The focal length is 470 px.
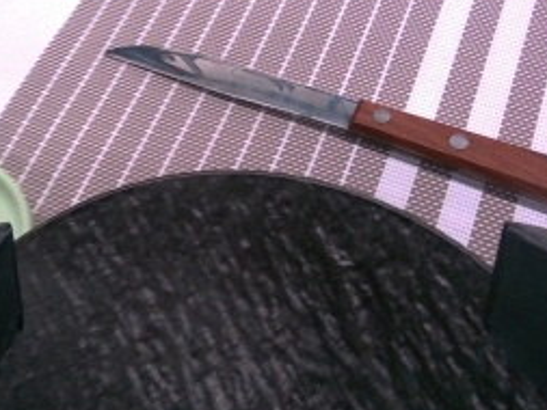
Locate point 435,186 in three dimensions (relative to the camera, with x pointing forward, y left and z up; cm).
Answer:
(17.5, -5.6, 0.6)

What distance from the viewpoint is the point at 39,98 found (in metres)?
0.187

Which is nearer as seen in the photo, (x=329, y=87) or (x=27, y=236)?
(x=27, y=236)

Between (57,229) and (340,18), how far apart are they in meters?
0.144

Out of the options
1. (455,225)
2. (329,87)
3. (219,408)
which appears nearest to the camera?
(219,408)

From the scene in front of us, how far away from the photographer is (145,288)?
0.462 ft

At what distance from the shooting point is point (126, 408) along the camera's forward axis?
13.0cm

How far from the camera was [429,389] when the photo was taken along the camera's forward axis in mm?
136

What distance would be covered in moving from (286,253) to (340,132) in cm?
5.9

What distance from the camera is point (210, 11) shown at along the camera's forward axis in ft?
0.677

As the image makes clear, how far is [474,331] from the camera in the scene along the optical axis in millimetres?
138

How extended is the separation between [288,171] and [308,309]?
0.055 metres

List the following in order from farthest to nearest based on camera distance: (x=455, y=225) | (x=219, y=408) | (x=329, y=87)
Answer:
(x=329, y=87)
(x=455, y=225)
(x=219, y=408)

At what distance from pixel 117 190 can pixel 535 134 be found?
0.150m

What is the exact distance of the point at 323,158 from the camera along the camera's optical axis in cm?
17.8

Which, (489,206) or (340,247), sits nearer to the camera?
(340,247)

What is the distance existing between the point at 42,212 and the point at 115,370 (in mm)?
71

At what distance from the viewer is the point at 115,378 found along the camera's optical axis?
132mm

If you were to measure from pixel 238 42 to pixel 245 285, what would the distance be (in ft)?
0.359

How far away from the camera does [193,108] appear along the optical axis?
0.186 m

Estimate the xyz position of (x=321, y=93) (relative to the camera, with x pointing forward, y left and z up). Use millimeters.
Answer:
(185, -18, 43)

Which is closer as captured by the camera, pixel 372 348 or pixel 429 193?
pixel 372 348

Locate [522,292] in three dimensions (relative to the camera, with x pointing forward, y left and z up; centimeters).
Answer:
(8.9, -4.3, -1.5)
